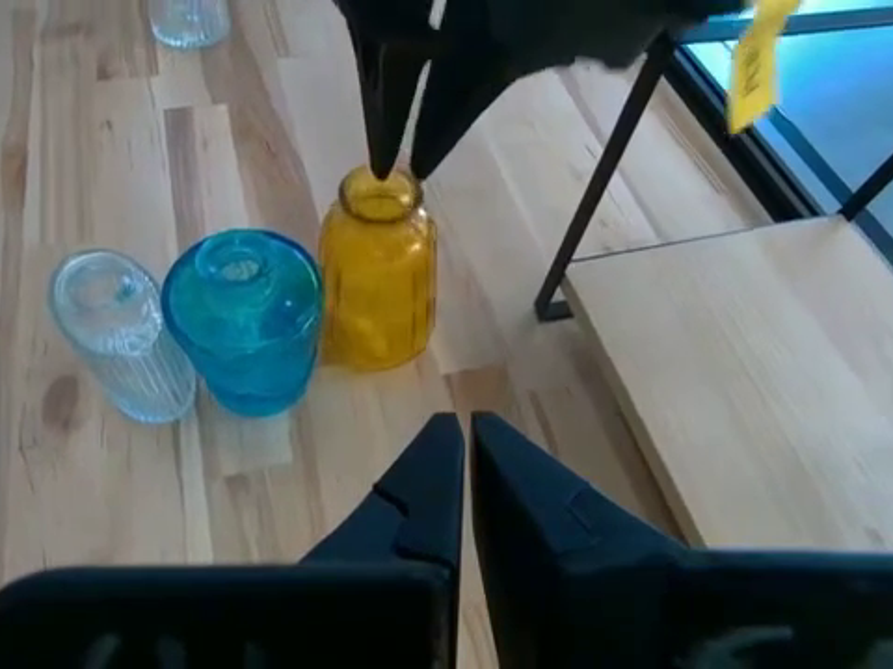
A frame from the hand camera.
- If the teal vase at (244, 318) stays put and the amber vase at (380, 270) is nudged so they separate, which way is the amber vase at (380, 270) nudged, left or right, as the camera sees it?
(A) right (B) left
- (A) right
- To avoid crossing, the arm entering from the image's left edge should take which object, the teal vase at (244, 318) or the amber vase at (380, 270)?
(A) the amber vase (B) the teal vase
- (B) the teal vase
